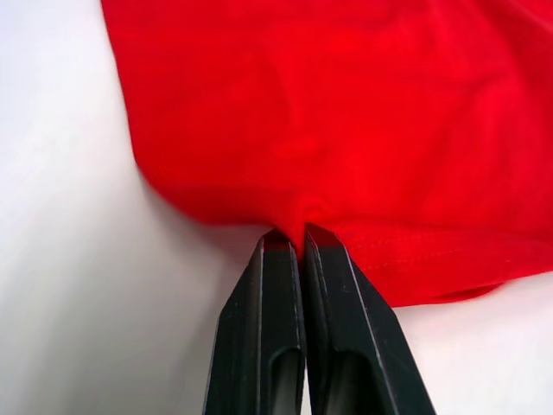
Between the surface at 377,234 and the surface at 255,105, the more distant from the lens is the surface at 255,105.
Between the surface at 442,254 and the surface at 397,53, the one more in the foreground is the surface at 442,254.
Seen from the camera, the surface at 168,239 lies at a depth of 116 mm.
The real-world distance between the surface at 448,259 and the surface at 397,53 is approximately 119 mm.
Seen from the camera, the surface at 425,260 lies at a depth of 112 mm.
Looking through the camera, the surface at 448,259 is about 115 mm away.
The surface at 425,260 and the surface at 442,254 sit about 9 mm from each other.
